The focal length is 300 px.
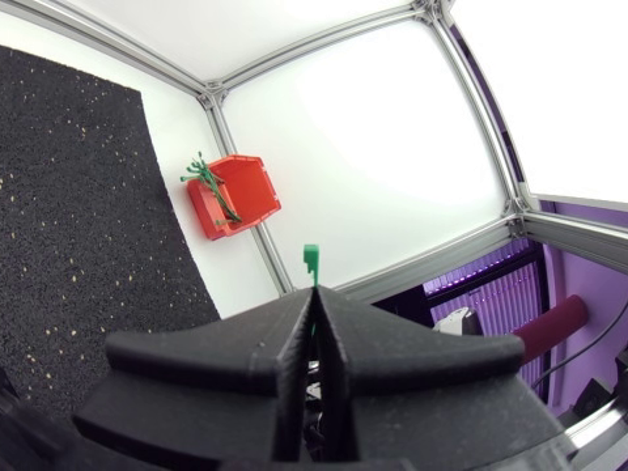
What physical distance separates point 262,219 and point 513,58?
699 mm

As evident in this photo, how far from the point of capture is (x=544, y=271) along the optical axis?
2.258m

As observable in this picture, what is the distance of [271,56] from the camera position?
2.479 feet

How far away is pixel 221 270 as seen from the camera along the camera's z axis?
602 millimetres

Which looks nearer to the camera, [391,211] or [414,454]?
[414,454]

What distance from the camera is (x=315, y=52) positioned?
0.766 meters

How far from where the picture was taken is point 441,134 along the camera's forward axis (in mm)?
767

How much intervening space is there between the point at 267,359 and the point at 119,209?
40.3 cm

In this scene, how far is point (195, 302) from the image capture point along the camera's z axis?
449mm

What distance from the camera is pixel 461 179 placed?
0.784 metres

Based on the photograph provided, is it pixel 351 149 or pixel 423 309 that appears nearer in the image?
pixel 351 149

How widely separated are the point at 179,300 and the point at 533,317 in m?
3.302

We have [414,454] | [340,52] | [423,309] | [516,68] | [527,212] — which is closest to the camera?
[414,454]

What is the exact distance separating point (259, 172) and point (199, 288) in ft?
1.164

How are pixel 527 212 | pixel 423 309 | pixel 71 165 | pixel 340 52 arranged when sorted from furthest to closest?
1. pixel 423 309
2. pixel 340 52
3. pixel 527 212
4. pixel 71 165

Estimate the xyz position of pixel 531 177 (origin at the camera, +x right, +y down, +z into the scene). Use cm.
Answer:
(60.1, -14.8, 64.6)

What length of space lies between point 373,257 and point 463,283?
2.038m

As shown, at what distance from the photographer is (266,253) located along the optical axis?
85.7cm

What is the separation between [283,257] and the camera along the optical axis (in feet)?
2.911

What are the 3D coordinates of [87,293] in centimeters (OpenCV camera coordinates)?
(-24.7, 6.9, 25.1)

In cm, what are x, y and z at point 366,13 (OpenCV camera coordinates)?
(16.0, -65.6, 69.4)

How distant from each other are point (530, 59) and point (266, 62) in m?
0.715

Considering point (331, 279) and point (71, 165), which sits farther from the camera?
point (331, 279)
